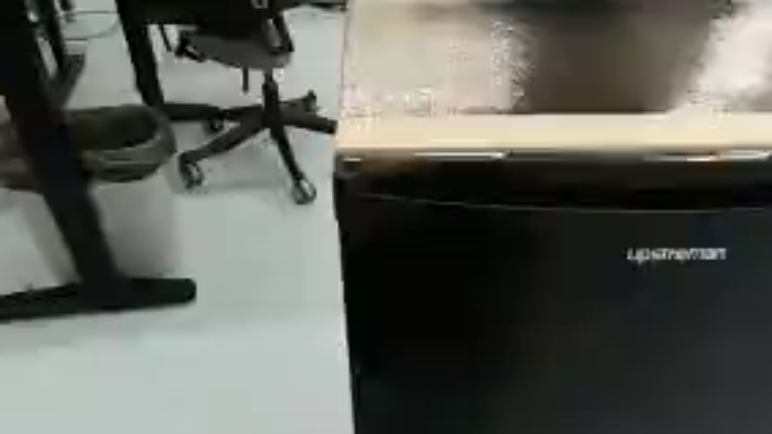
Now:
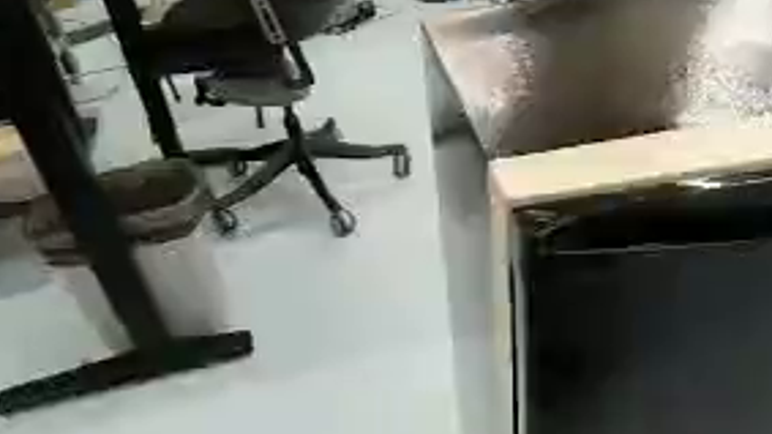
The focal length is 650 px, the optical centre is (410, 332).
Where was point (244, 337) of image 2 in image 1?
[188, 284]
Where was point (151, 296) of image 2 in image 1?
[102, 233]
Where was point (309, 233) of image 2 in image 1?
[270, 197]
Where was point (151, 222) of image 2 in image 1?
[109, 161]
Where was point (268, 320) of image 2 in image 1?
[213, 272]
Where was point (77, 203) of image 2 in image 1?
[37, 133]
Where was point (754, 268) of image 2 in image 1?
[535, 235]
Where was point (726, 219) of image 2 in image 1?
[513, 189]
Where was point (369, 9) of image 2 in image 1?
out of view
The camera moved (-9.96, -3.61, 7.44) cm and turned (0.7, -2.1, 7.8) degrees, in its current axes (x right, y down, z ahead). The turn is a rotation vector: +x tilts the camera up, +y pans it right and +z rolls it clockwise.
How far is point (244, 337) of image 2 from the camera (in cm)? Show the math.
Match in image 1: (188, 284)
Lens distortion: small
Without the rotation = (188, 284) rotated by (-0.7, 2.1, -7.8) degrees = (210, 321)
Disparity in x = 210 − 244 = -34 px
Pixels from centre = 210 − 410 = -200 px
Depth = (focal length × move right − pixels from centre × move ahead) / disparity = (650 × (-9.96) − (-200) × 7.44) / (-34) = (-6474 − (-1488)) / (-34) = -4986 / (-34) = 146.6 cm
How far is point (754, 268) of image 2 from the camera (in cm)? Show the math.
Match in image 1: (535, 235)
Lens distortion: small
Without the rotation = (535, 235) rotated by (-0.7, 2.1, -7.8) degrees = (546, 225)
Disparity in x = 546 − 754 = -208 px
Pixels from centre = 546 − 410 = 136 px
Depth = (focal length × move right − pixels from centre × move ahead) / disparity = (650 × (-9.96) − 136 × 7.44) / (-208) = (-6474 − 1011.84) / (-208) = -7485.84 / (-208) = 36.0 cm
